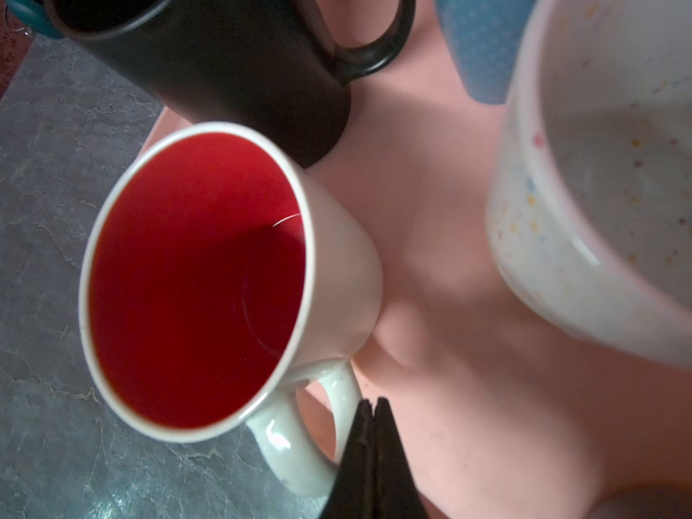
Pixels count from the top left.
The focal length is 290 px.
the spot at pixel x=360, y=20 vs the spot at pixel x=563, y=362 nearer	The spot at pixel x=563, y=362
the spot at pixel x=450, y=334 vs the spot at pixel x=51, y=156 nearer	The spot at pixel x=450, y=334
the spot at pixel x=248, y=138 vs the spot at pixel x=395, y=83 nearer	The spot at pixel x=248, y=138
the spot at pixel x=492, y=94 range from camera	13.1 cm
